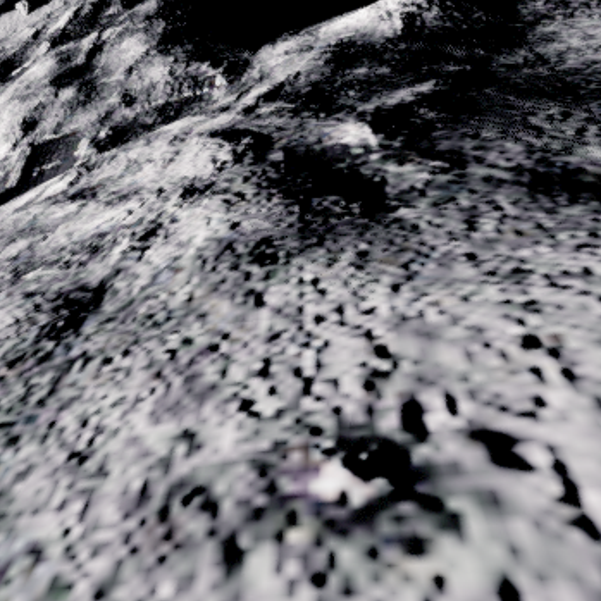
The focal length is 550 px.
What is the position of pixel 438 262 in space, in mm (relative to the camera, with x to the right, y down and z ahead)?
(284, -82, 1246)

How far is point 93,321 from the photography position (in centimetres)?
136

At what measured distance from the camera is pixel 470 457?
764 millimetres

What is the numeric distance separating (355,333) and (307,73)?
227cm

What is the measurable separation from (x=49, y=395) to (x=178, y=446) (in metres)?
0.41

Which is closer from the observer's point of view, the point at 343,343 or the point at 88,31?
the point at 343,343

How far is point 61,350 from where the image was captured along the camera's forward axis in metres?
1.27

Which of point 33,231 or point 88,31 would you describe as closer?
point 33,231

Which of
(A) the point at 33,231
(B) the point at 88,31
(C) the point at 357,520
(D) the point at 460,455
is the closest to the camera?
(C) the point at 357,520

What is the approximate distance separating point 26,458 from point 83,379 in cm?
22

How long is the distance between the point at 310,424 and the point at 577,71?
2.00 meters

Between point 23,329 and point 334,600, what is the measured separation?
3.71 ft

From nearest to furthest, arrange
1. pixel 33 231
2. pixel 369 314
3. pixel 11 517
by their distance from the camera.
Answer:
pixel 11 517 < pixel 369 314 < pixel 33 231

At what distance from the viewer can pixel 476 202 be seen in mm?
1473

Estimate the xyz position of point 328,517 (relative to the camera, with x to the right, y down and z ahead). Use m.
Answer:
(0.03, 0.28, 0.72)

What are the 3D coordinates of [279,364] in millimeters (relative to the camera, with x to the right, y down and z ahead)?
(-45, 118, 1035)

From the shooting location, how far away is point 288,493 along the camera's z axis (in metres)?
0.77

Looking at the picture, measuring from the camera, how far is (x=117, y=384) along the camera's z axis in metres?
1.10

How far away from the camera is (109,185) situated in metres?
2.37

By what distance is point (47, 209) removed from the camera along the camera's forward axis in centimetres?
240

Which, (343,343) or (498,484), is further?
(343,343)

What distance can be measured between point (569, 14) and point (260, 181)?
2.35 meters

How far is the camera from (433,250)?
1.30 m
